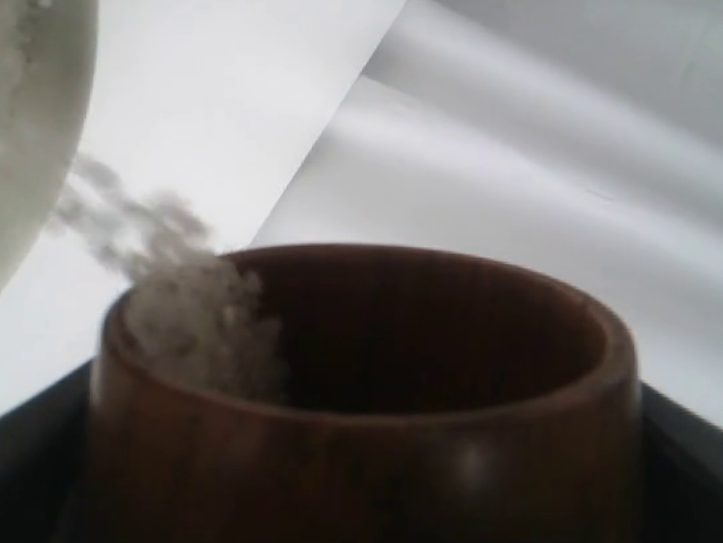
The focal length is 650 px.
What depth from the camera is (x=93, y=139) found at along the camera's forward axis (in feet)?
0.826

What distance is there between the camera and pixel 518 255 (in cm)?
61.0

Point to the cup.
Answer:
(369,437)

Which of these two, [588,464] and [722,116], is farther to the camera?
[722,116]

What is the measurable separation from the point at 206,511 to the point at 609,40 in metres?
0.793

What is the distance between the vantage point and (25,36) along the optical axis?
5.12 inches

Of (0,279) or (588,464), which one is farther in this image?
(0,279)

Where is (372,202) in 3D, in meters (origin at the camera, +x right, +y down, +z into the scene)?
(0.010, -0.064, 0.604)

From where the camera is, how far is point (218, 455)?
7.0 centimetres

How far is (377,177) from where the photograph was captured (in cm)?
61.7

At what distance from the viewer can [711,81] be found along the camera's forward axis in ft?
2.424

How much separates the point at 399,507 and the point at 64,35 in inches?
4.73

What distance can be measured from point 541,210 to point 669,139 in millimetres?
187

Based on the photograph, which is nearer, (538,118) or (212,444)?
(212,444)

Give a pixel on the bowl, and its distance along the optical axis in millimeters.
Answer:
[45, 148], 146 millimeters

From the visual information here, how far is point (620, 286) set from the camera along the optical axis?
0.623 meters

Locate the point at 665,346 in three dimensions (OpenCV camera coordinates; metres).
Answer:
(0.277, 0.068, 0.613)

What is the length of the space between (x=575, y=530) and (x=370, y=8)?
1.812ft

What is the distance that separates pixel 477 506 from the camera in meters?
0.069
